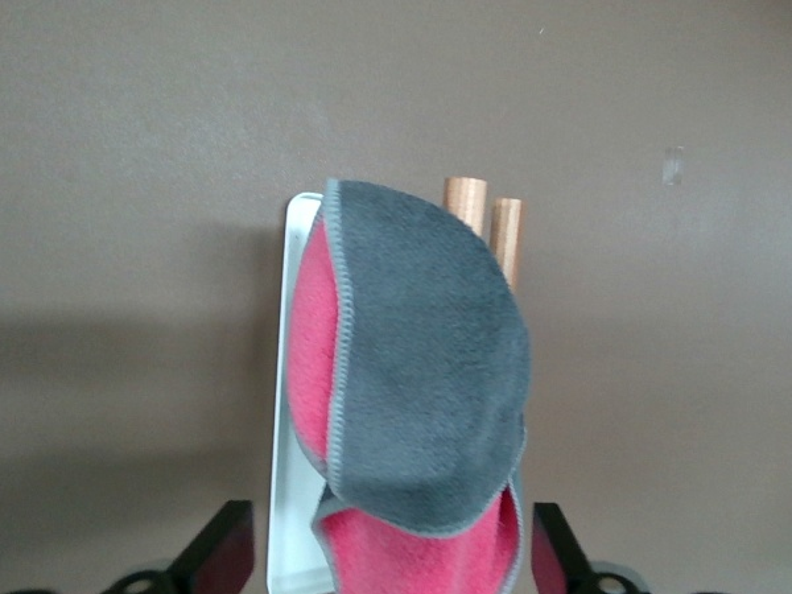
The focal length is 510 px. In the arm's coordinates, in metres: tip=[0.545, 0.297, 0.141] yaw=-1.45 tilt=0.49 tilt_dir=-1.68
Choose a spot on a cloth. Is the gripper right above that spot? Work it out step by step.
Cloth: pixel (423, 382)
Going straight down, the gripper lands at: (369, 485)
Gap right in the picture: about 0.021 m
Gap up in the picture: about 0.037 m
Picture right, in the arm's axes = (cos(yaw), sin(yaw)) = (cos(-1.45), sin(-1.45)) = (0.121, -0.993)
Picture up, in the arm's axes = (-sin(yaw), cos(yaw)) = (0.993, 0.121)
Move = gap right * picture right + gap up * picture up = 0.021 * (0.121, -0.993) + 0.037 * (0.993, 0.121) = (0.039, -0.016) m
Goal = tip + move = (0.545, 0.297) + (0.039, -0.016) = (0.584, 0.281) m
Length of the move = sqrt(0.039^2 + (-0.016)^2) = 0.042 m
Lined up (within 0.02 m)? 0.042 >= 0.02, so no
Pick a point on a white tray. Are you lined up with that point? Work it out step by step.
White tray: pixel (293, 528)
Going straight down, the gripper lands at: (369, 485)
Gap right in the picture: about -0.006 m
Gap up in the picture: about -0.083 m
Picture right, in the arm's axes = (cos(yaw), sin(yaw)) = (cos(-1.45), sin(-1.45)) = (0.121, -0.993)
Picture up, in the arm's axes = (-sin(yaw), cos(yaw)) = (0.993, 0.121)
Move = gap right * picture right + gap up * picture up = -0.006 * (0.121, -0.993) + (-0.083) * (0.993, 0.121) = (-0.083, -0.004) m
Goal = tip + move = (0.545, 0.297) + (-0.083, -0.004) = (0.462, 0.293) m
Length of the move = sqrt((-0.083)^2 + (-0.004)^2) = 0.083 m
Lined up (within 0.02 m)? 0.083 >= 0.02, so no
